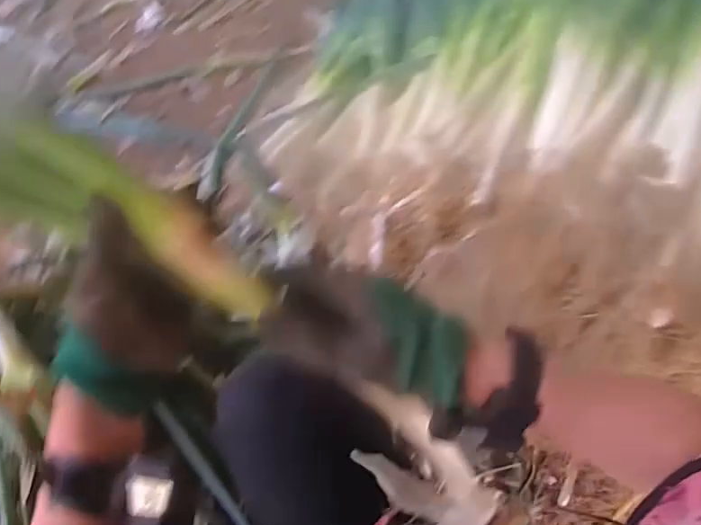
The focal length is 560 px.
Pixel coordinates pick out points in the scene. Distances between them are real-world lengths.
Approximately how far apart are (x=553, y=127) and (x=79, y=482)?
0.707 metres

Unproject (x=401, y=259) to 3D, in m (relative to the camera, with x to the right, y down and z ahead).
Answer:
(0.082, -0.005, 0.890)

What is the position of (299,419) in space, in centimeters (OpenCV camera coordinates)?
(-4.5, 14.1, 48.3)

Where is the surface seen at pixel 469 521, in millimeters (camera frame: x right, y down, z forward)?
(104, 220, 429)

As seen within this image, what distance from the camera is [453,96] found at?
0.872m

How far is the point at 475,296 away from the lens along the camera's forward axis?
835 mm

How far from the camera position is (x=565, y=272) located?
2.311 feet

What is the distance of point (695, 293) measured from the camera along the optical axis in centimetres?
59.9

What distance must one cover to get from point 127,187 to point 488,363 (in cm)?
25.7

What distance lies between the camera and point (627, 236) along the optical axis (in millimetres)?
634

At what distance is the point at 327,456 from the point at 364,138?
0.625m

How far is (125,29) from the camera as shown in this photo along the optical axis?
1.308m

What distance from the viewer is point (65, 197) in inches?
12.37

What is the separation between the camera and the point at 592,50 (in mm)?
754

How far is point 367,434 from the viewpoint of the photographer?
487mm
